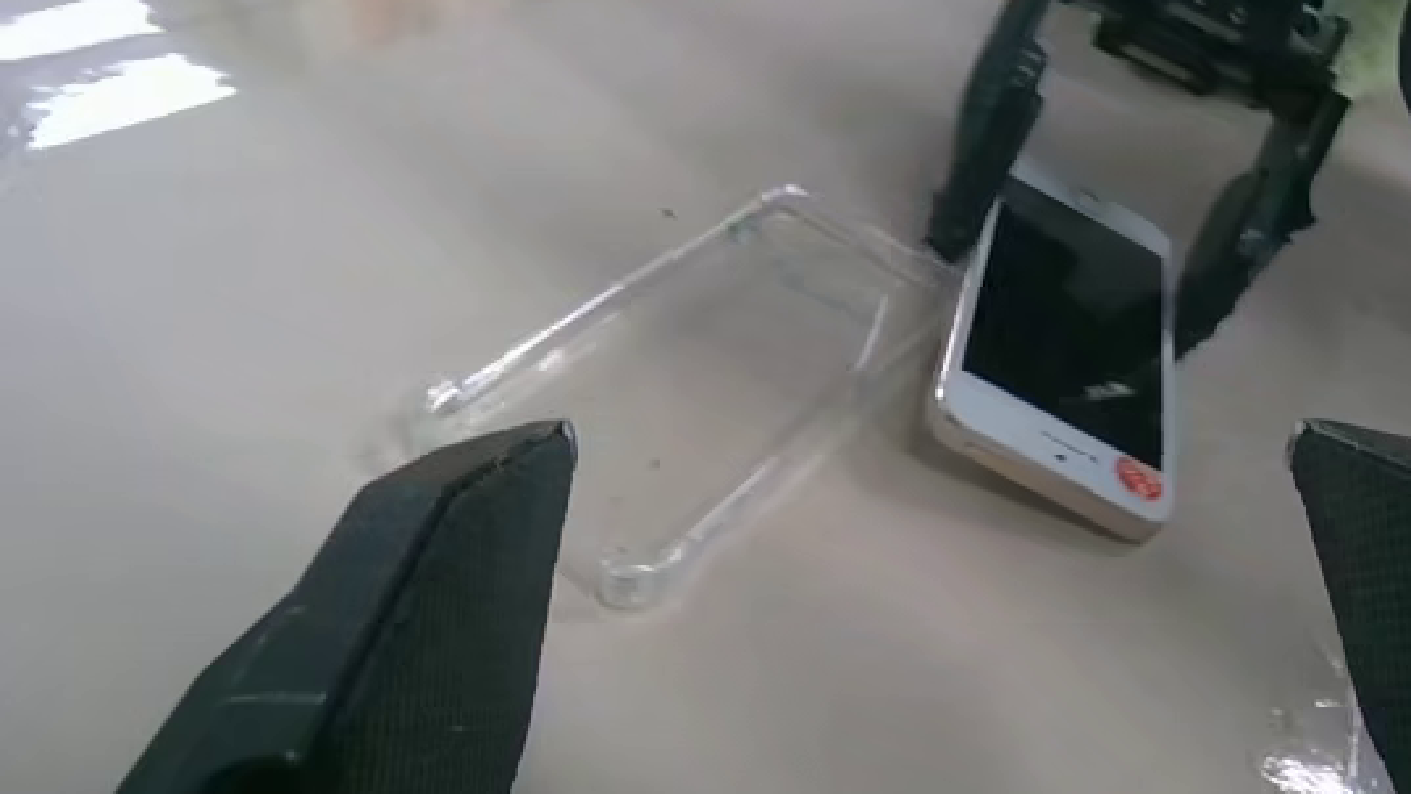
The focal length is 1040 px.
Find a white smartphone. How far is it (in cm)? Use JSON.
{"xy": [1054, 385], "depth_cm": 21.3}
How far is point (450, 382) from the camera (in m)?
0.186
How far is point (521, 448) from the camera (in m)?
0.088
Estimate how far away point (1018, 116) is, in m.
0.238
